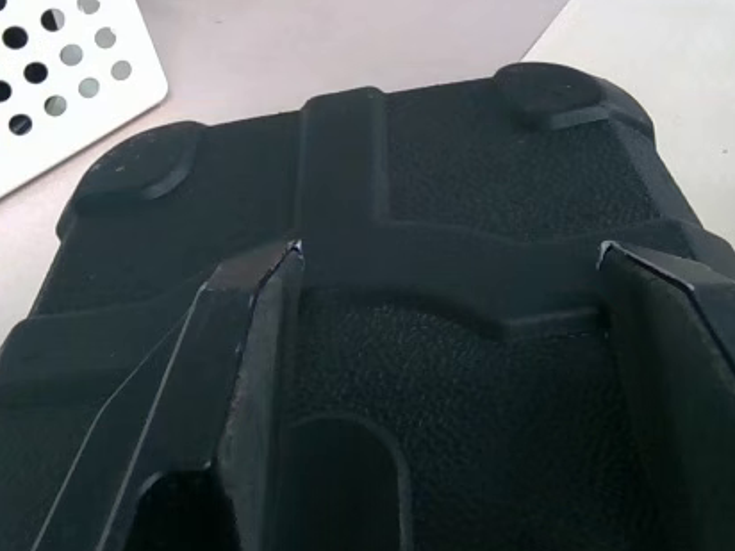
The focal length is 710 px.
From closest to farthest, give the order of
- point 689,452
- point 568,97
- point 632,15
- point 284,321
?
point 689,452, point 284,321, point 568,97, point 632,15

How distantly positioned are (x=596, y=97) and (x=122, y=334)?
87 millimetres

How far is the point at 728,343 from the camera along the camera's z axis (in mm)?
65

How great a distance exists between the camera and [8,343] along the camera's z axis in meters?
0.113

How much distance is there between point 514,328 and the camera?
9.2cm

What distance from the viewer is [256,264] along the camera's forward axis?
0.090m

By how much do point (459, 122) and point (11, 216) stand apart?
19.5 centimetres

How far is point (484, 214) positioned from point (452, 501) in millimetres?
45

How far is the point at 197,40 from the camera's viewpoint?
1.066ft

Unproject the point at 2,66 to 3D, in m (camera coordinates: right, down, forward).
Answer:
(-0.122, -0.070, 0.235)

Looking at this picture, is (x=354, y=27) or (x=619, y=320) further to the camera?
(x=354, y=27)

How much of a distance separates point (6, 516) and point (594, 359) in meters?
0.077

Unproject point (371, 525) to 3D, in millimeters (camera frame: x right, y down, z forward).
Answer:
(1, 28, 81)

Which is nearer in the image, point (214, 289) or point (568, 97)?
point (214, 289)

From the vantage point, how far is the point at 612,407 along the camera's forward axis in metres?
0.085

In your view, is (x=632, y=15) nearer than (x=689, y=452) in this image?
No

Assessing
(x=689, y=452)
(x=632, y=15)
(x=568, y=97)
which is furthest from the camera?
(x=632, y=15)

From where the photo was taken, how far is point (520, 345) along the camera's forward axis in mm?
92

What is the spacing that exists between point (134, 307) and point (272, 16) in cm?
24.8

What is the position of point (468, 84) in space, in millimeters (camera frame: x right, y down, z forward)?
(20, -38, 136)

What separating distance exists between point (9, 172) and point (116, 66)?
2.13 inches

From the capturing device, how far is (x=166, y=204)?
130 mm

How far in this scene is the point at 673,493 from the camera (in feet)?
0.239
